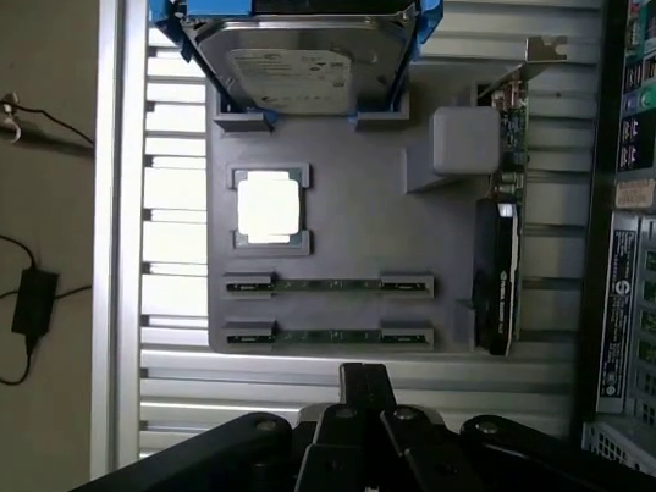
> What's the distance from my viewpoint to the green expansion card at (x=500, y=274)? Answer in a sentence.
It's 0.276m away.
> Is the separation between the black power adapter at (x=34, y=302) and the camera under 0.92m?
No.
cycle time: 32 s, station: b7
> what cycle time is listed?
the cycle time listed is 32 s.
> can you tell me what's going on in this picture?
a black robot gripper is over a gray holder with computer parts in it, set on a ridged metal surface.
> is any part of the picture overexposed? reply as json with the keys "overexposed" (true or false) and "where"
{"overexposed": true, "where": "the shiny square chip and parts of the metal slats on the left"}
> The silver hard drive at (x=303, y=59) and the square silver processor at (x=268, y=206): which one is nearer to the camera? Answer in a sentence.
That's the silver hard drive.
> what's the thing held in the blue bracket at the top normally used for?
storing computer data
